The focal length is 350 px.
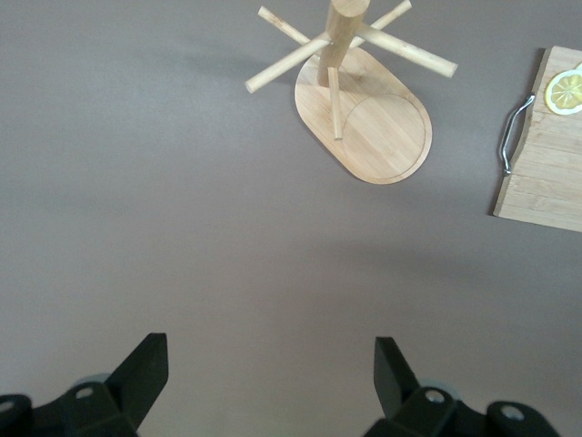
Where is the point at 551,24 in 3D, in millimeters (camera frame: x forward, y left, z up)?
(484, -356, 274)

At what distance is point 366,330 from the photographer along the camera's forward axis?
58.9 cm

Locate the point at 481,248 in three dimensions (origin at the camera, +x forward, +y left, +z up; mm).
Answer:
(553, -296, -42)

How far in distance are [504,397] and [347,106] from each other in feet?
1.84

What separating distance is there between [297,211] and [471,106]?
0.30 metres

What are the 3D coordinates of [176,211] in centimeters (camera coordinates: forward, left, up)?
(55.5, 18.4, 1.7)

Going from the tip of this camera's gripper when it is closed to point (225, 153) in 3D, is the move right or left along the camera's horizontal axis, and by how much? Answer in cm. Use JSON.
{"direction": "left", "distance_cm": 9.4}

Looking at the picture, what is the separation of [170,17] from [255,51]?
0.420 feet

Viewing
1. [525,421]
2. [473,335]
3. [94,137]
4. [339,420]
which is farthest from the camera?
[339,420]

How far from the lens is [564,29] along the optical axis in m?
0.48

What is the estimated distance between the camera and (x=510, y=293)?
0.57 meters

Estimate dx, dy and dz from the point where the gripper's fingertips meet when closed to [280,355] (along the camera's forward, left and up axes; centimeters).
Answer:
(43.9, 1.3, -16.6)

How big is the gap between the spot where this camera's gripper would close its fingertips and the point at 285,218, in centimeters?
39.4

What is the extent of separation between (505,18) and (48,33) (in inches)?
25.45

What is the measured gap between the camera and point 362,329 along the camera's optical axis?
23.15 inches

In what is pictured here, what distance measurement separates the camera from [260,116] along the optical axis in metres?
0.52

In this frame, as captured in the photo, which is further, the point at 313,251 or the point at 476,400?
the point at 476,400

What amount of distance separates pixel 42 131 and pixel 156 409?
0.51 meters

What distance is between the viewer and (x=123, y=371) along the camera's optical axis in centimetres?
11.8

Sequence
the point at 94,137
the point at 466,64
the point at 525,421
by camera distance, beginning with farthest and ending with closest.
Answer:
1. the point at 94,137
2. the point at 466,64
3. the point at 525,421

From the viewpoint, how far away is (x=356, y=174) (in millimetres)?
528

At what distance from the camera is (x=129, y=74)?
513 mm

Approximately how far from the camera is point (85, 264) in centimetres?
57.8

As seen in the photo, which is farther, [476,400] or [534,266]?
[476,400]

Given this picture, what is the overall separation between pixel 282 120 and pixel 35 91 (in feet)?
1.22

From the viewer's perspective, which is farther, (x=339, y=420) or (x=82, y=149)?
(x=339, y=420)

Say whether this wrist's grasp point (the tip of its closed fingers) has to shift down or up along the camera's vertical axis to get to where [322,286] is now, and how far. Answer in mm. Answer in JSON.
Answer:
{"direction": "down", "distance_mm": 42}
